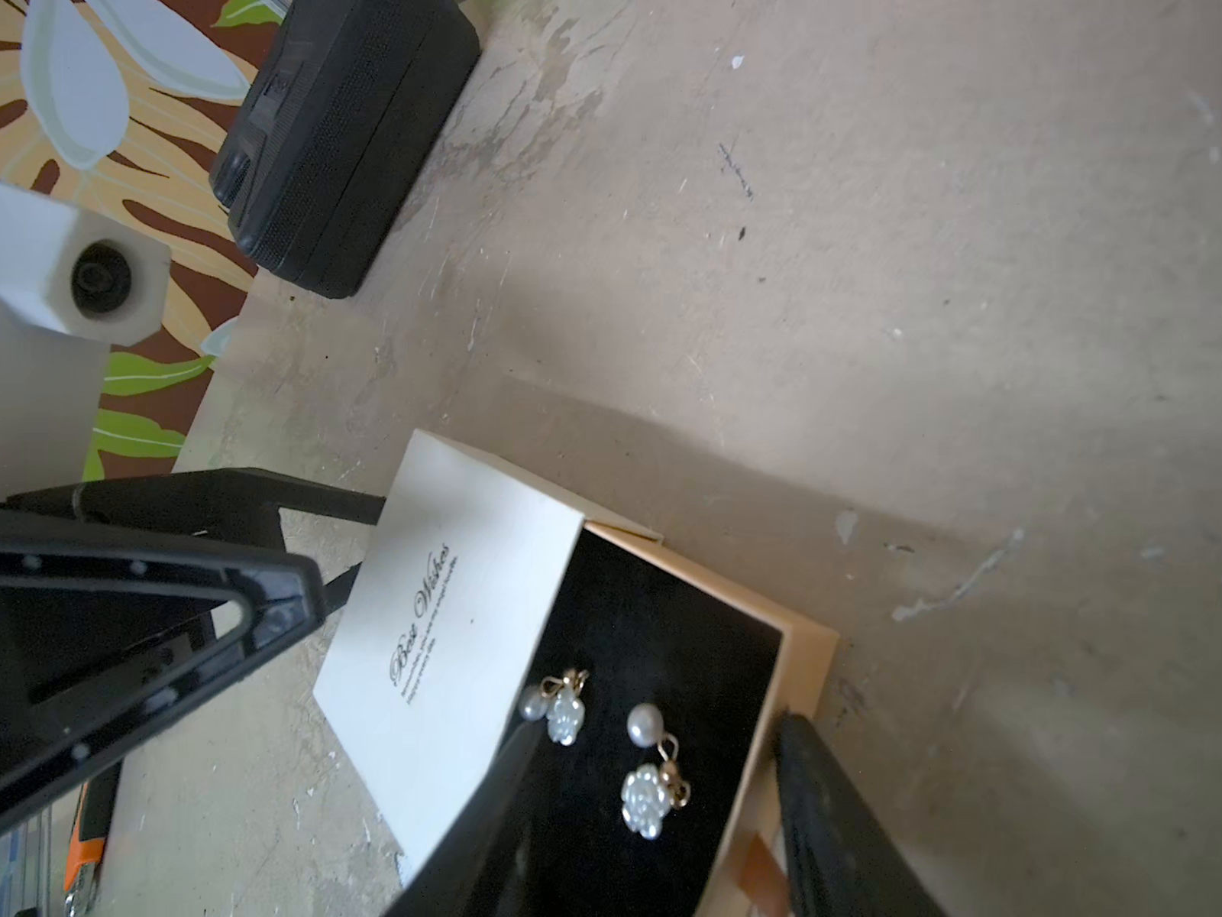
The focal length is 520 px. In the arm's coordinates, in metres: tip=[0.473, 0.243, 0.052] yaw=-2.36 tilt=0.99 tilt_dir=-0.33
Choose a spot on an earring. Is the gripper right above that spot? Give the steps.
Earring: pixel (656, 791)
Spot straight below the gripper: (684, 746)
Gap right in the picture ≈ -0.005 m
Gap up in the picture ≈ -0.008 m
Picture right, in the arm's axes = (cos(yaw), sin(yaw)) = (cos(-2.36), sin(-2.36)) = (-0.710, -0.704)
Picture up, in the arm's axes = (-sin(yaw), cos(yaw)) = (0.704, -0.710)
Move = gap right × picture right + gap up × picture up = -0.005 × (-0.710, -0.704) + (-0.008) × (0.704, -0.710) = (-0.002, 0.009) m
New position = tip + move = (0.473, 0.243) + (-0.002, 0.009) = (0.471, 0.252) m
Distance to move = √((-0.002)² + 0.009²) = 0.009 m
Lined up (within 0.02 m)? 0.009 < 0.02, so yes
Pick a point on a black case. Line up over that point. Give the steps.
Black case: pixel (361, 78)
Spot straight below the gripper: (684, 746)
Gap right in the picture ≈ -0.191 m
Gap up in the picture ≈ 0.305 m
Picture right, in the arm's axes = (cos(yaw), sin(yaw)) = (cos(-2.36), sin(-2.36)) = (-0.710, -0.704)
Picture up, in the arm's axes = (-sin(yaw), cos(yaw)) = (0.704, -0.710)
Move = gap right × picture right + gap up × picture up = -0.191 × (-0.710, -0.704) + 0.305 × (0.704, -0.710) = (0.350, -0.082) m
New position = tip + move = (0.473, 0.243) + (0.350, -0.082) = (0.823, 0.161) m
Distance to move = √(0.350² + (-0.082)²) = 0.359 m
Lined up before the move (within 0.02 m)? 0.359 ≥ 0.02, so no
